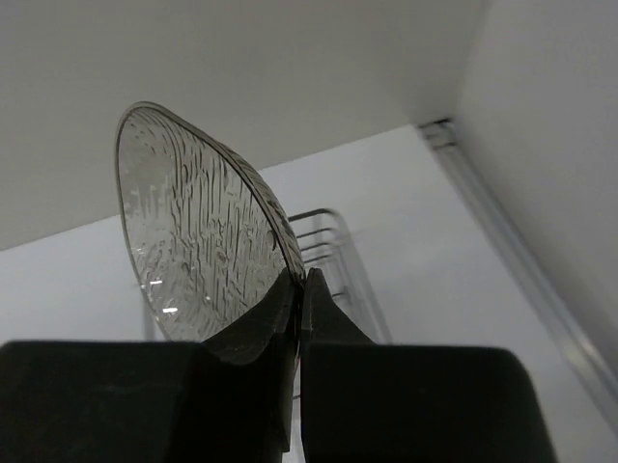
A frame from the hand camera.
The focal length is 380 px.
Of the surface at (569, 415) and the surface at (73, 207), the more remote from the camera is the surface at (73, 207).
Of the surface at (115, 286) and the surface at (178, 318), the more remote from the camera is the surface at (115, 286).
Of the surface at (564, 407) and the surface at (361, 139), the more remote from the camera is the surface at (361, 139).
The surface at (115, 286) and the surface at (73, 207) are 15.0 cm apart.
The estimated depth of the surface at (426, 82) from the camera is 62.0 cm.
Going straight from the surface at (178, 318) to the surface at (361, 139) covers 54.1 cm.
